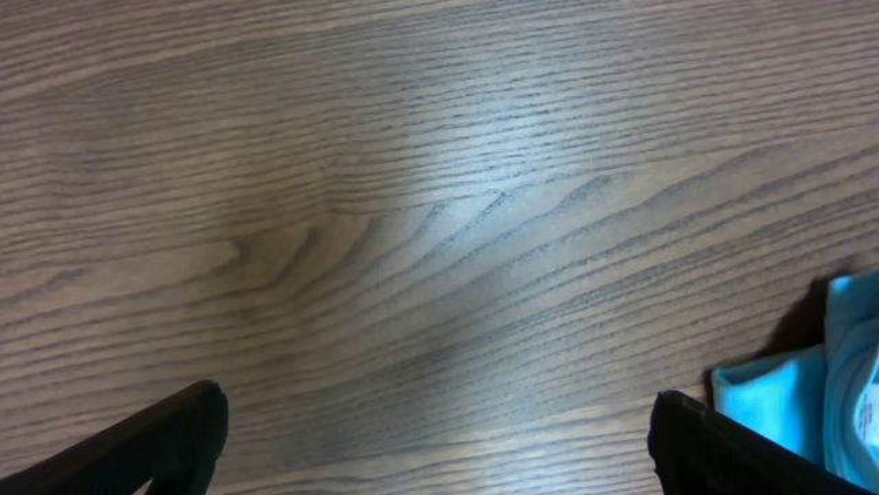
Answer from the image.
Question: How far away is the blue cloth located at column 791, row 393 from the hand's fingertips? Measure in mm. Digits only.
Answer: 229

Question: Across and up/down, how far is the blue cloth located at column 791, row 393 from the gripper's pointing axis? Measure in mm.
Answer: 182 to the right, 95 down

